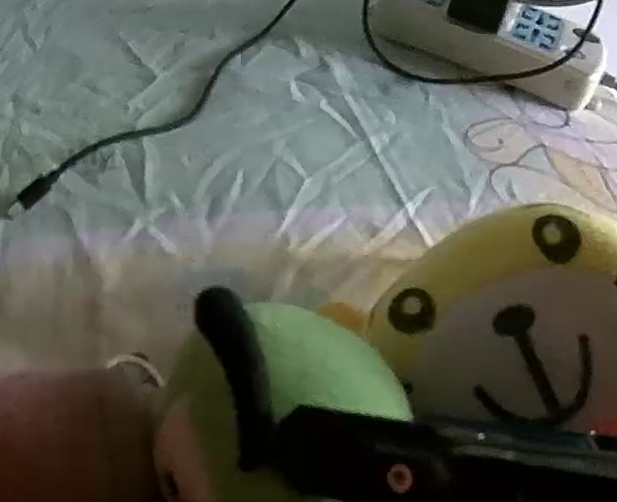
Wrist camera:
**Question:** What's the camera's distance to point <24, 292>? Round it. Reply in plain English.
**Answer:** Around 0.26 m.

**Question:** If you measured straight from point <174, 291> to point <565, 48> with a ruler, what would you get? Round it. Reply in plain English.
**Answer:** It's about 0.32 m.

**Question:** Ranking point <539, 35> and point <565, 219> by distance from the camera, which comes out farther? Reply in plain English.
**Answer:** The more distant is point <539, 35>.

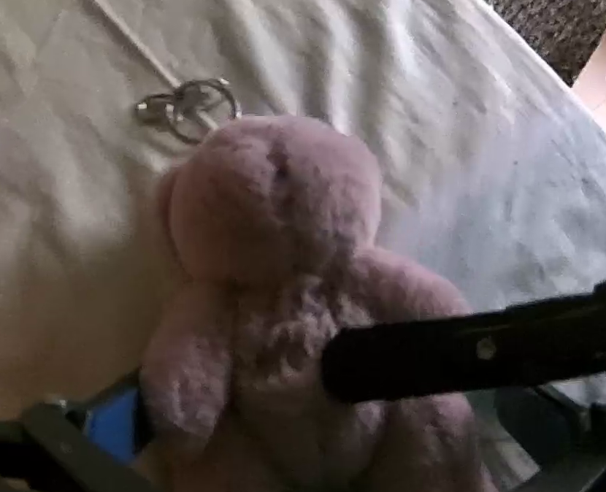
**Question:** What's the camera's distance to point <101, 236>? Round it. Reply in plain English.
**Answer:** Around 0.17 m.

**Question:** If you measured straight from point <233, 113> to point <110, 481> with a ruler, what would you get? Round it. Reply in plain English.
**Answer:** It's about 0.16 m.

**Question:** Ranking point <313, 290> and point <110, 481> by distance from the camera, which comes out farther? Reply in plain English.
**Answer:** The more distant is point <313, 290>.

